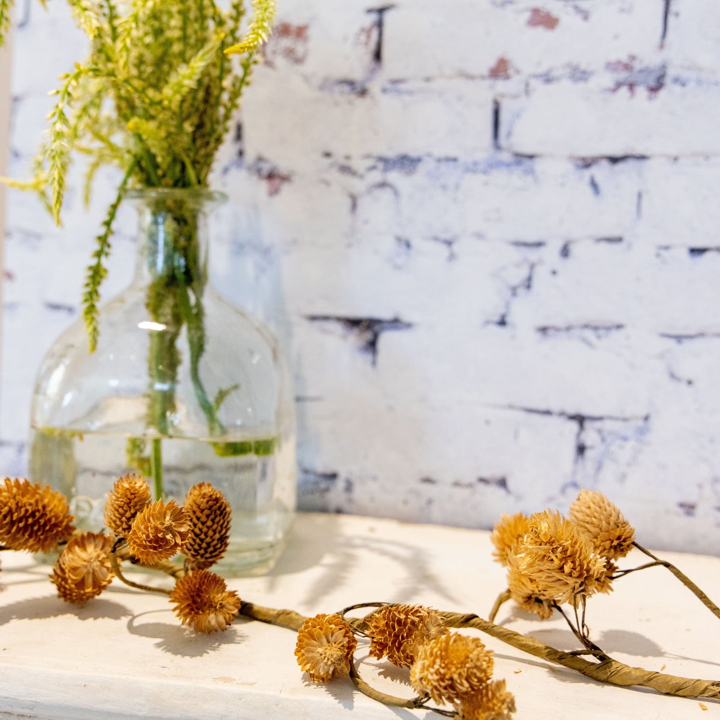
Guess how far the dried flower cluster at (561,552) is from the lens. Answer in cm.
roughly 31.2 centimeters
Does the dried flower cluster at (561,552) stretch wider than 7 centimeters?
no
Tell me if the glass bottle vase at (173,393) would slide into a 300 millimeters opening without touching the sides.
yes
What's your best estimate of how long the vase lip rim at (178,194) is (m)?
roughly 0.043 meters
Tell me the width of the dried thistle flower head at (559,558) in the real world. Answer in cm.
roughly 3.3 centimeters
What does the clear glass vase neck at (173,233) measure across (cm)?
roughly 3.1 centimeters
